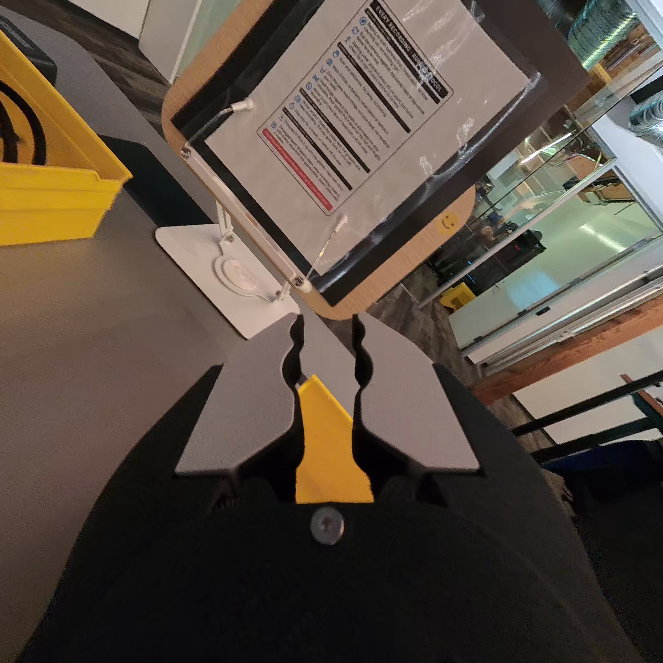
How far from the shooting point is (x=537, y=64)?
0.315 m

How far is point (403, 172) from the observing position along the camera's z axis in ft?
1.018

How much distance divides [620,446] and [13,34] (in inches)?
128.87

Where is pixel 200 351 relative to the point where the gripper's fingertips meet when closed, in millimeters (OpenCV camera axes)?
(-163, 32, 204)

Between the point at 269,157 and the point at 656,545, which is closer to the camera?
the point at 269,157

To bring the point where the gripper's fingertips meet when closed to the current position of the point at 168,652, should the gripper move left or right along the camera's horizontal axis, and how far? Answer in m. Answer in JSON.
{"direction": "left", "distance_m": 0.021}

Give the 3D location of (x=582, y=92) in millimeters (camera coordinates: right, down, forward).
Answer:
(3093, -2944, 3425)

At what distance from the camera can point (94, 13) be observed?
2.166 meters

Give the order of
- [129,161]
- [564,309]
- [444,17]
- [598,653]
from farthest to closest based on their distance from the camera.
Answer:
[564,309] > [129,161] > [444,17] > [598,653]

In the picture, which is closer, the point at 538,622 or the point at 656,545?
the point at 538,622

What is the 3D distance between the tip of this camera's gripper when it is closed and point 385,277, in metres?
0.209

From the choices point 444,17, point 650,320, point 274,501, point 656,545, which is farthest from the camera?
point 650,320

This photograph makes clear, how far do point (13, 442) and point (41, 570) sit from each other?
89mm

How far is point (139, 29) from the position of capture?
95.70 inches

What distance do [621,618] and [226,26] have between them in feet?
5.341

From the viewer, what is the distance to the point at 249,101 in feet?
1.017

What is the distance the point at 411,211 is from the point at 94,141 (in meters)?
0.342

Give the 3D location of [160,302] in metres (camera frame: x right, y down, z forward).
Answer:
(-0.215, -0.037, 0.349)

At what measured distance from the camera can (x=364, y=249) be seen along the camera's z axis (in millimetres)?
330

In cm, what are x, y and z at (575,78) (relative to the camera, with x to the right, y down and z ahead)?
(29.7, -30.7, 33.8)

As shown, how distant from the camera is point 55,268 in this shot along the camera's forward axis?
287mm

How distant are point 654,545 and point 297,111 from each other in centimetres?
141.3

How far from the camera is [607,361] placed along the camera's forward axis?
153.93 inches

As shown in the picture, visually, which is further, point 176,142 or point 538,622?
point 176,142

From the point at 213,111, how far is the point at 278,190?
0.113 meters

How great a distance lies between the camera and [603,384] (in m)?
4.068

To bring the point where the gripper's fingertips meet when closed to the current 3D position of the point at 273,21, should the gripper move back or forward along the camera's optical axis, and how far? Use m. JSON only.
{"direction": "forward", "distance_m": 0.154}
